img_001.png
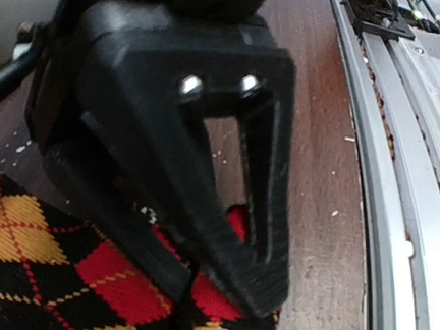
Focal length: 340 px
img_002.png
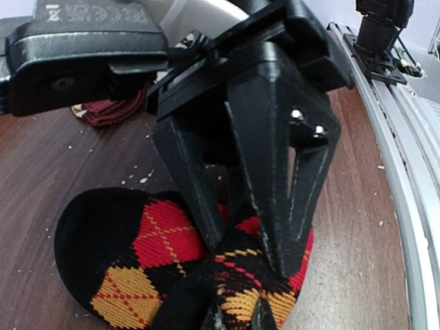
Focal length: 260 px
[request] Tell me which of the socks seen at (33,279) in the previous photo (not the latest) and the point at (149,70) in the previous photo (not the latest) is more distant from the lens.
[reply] The socks seen at (33,279) in the previous photo (not the latest), it's more distant.
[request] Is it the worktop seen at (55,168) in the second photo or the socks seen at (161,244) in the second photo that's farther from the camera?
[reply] The worktop is further.
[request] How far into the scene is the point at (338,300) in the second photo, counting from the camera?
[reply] That's 0.115 metres.
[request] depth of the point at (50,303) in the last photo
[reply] Approximately 0.113 metres.
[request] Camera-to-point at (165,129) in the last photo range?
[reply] Estimated at 0.117 metres.
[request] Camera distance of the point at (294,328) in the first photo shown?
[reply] About 0.115 metres from the camera.
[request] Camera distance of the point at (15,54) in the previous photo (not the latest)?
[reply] That's 0.083 metres.
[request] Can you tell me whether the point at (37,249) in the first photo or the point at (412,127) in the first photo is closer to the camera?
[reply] The point at (37,249) in the first photo is the nearer one.
